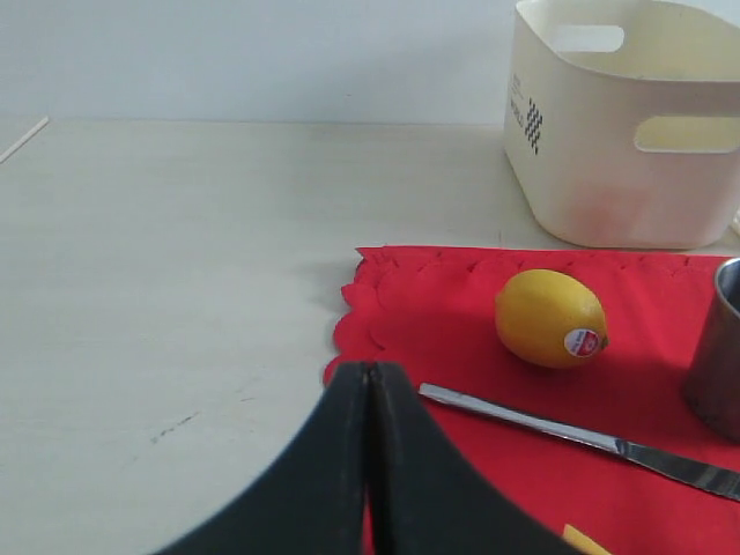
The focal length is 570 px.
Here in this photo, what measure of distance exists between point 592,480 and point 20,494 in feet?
0.957

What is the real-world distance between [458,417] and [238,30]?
501mm

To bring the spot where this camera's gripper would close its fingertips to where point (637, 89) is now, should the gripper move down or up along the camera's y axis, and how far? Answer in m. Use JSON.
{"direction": "up", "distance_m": 0.137}

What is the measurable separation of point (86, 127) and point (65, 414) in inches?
17.49

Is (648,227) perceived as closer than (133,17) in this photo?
Yes

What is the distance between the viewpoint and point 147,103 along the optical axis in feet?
2.245

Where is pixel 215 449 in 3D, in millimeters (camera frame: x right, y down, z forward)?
(-84, 109, 315)

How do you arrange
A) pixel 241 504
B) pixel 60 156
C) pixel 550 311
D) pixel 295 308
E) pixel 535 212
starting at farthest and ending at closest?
1. pixel 60 156
2. pixel 535 212
3. pixel 295 308
4. pixel 550 311
5. pixel 241 504

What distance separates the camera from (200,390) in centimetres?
35.0

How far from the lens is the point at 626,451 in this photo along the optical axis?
298mm

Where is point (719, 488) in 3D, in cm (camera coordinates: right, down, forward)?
(17.2, 11.6, 28.1)

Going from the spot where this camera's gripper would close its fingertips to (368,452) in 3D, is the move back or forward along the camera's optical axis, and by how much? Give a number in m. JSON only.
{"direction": "back", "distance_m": 0.021}

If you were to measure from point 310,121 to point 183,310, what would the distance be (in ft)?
1.147

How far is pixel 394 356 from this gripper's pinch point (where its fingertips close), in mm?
254

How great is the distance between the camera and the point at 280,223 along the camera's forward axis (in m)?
0.502

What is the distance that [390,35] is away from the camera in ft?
2.066

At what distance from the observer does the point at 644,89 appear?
1.214 feet

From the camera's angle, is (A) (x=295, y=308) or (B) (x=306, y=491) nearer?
(B) (x=306, y=491)

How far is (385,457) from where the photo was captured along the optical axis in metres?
0.082

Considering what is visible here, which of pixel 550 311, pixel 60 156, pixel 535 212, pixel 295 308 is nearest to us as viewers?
pixel 550 311

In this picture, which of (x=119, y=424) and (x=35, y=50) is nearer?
(x=119, y=424)

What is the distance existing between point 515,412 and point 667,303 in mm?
167

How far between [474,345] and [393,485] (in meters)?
0.308

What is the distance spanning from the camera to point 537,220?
499 mm

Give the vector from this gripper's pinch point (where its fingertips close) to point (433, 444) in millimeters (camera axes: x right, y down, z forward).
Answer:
(8, -4, -36)

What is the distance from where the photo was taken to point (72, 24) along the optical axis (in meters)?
0.644

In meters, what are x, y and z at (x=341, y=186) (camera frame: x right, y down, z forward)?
(-0.026, -0.064, 0.559)
